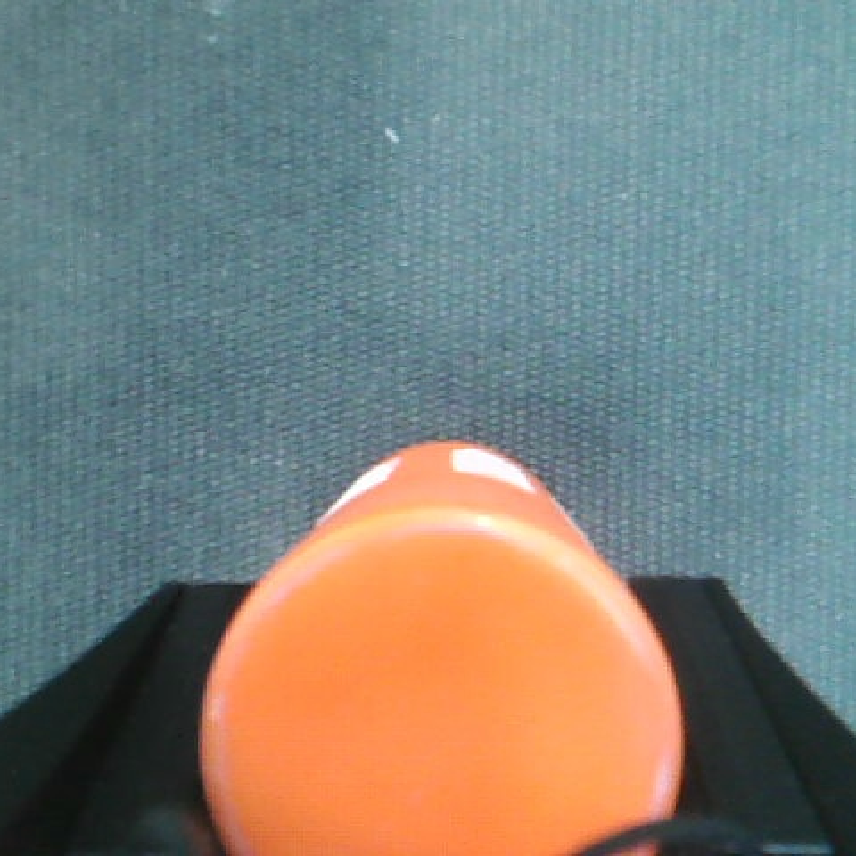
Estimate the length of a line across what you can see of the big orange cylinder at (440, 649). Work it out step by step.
True size ~ 3.9 cm
Endpoints: (220, 649), (662, 649)
Apparent size = 662 - 220 = 442 px
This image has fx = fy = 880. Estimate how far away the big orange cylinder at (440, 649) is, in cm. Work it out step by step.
Distance = focal length * true size / apparent size = 880 * 3.9 / 442 = 7.8 cm
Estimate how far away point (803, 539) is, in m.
0.16
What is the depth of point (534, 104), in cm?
15.9
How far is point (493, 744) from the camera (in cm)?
7.7
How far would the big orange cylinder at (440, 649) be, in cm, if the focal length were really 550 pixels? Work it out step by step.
Distance = focal length * true size / apparent size = 550 * 3.9 / 442 = 4.9 cm
